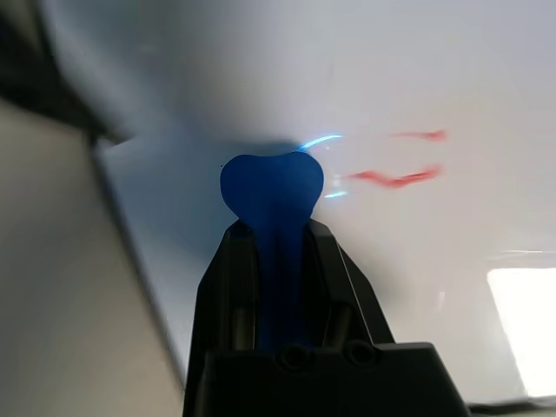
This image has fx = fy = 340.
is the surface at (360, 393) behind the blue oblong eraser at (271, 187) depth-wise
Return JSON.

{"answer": false}

